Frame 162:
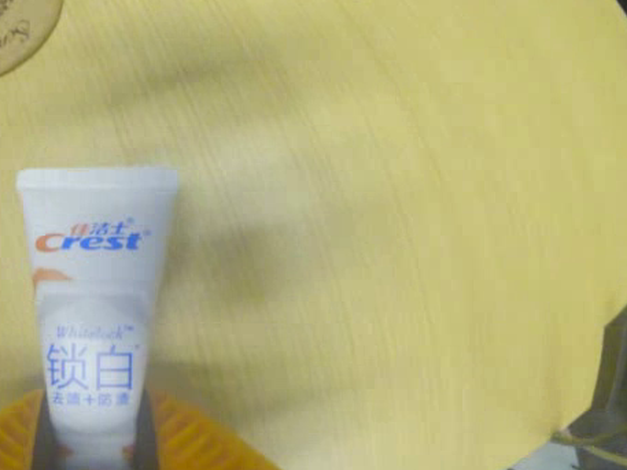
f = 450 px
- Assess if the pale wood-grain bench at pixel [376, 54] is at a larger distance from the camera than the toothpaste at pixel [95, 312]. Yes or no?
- Yes
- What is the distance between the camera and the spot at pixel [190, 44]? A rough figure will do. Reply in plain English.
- 16 cm from the camera.
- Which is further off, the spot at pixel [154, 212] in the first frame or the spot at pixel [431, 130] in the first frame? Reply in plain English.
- It's the spot at pixel [431, 130] in the first frame.
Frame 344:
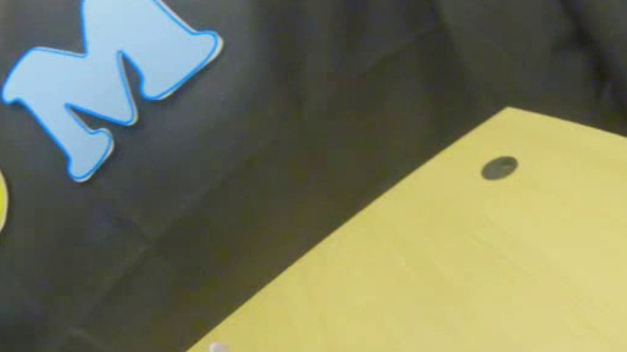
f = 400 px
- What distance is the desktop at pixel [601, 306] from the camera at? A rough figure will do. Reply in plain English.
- Estimated at 27 cm.
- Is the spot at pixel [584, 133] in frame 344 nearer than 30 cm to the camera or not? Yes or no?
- No
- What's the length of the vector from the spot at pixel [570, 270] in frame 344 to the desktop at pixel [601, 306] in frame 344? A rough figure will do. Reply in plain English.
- ~6 cm
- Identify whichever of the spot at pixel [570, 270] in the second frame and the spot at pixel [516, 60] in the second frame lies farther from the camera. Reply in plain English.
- The spot at pixel [516, 60] in the second frame is further.
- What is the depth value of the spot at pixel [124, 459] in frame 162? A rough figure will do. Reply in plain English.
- It's about 11 cm away.
